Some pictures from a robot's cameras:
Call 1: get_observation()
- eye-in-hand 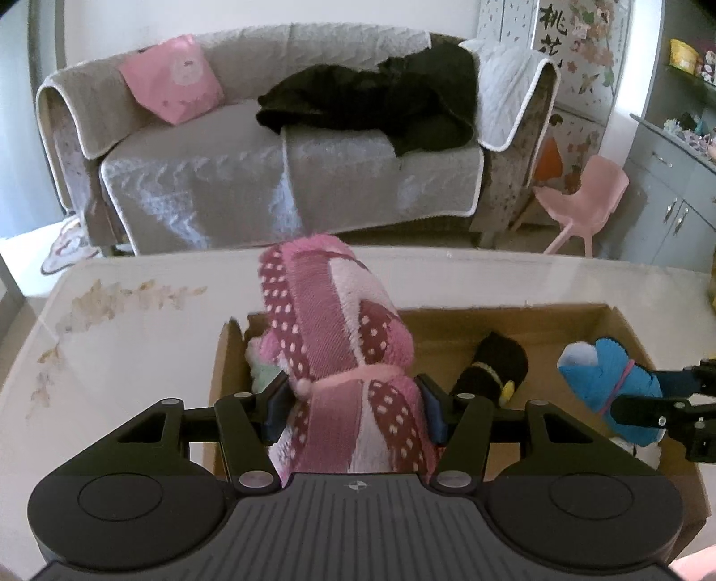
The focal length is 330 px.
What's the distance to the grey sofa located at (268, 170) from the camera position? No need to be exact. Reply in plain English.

83 cm.

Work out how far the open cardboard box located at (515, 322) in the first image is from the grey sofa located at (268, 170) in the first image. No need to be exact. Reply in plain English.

Around 79 cm, point to point.

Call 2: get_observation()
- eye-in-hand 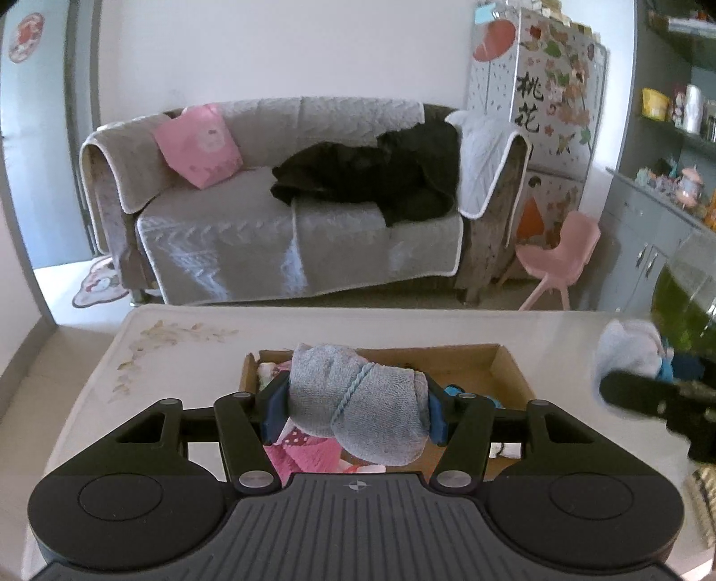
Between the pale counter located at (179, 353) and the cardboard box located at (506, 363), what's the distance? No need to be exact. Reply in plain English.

That's roughly 45 cm.

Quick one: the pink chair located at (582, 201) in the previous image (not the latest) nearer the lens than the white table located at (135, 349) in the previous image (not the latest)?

nope

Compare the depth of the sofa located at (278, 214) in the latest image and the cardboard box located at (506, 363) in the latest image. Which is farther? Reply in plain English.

The sofa is further away.

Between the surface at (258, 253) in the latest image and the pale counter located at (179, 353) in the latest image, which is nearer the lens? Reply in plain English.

The nearer one is the pale counter located at (179, 353) in the latest image.

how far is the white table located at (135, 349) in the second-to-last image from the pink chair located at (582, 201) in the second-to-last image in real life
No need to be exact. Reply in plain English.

The distance is about 144 cm.

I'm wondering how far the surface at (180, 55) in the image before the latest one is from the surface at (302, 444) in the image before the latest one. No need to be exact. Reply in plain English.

I get 137 cm.

